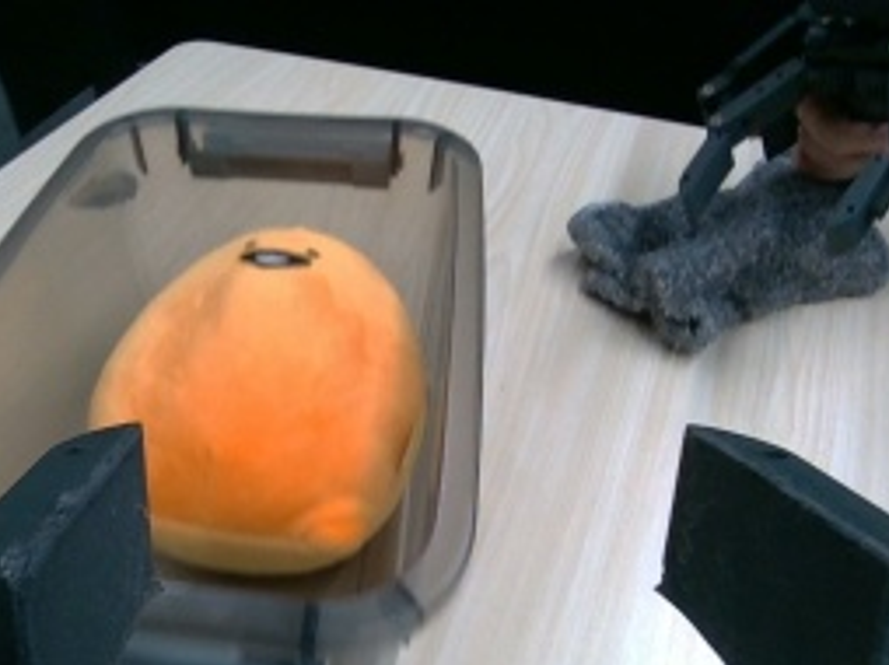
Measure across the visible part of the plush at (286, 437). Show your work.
Actual span ≈ 12.7 cm
Opposite edges: (194, 263), (348, 554)
Span in pixels = √((348 - 194)² + (554 - 263)²) = 329 px
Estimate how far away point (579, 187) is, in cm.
51.8
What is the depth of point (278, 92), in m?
0.62
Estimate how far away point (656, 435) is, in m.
0.37
